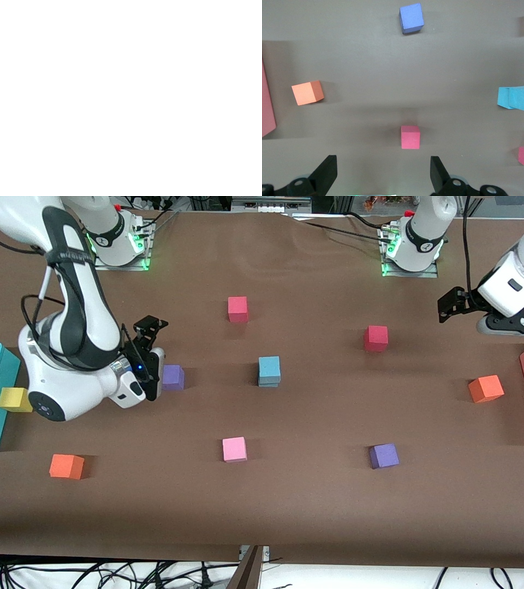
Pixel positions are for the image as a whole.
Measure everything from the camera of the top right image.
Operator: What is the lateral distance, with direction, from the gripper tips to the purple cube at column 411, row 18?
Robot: Right by 5.7 cm
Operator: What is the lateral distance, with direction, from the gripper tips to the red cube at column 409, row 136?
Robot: Right by 6.0 cm
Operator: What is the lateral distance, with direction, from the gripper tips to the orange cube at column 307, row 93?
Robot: Left by 25.4 cm
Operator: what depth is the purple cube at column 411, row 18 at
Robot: 43.8 cm
